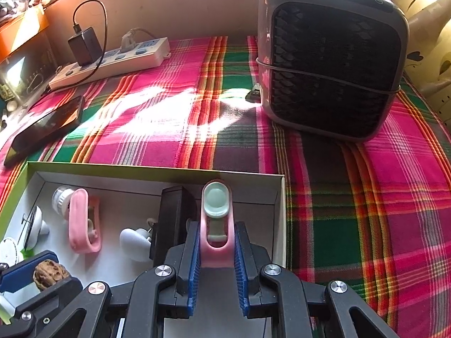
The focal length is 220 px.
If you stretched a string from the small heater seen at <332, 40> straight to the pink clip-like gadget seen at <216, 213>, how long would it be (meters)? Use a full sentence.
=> A string stretched from the small heater seen at <332, 40> to the pink clip-like gadget seen at <216, 213> would measure 0.133 metres.
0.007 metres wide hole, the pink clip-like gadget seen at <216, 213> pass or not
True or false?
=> false
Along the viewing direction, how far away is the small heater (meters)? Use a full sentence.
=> The small heater is at a depth of 0.108 metres.
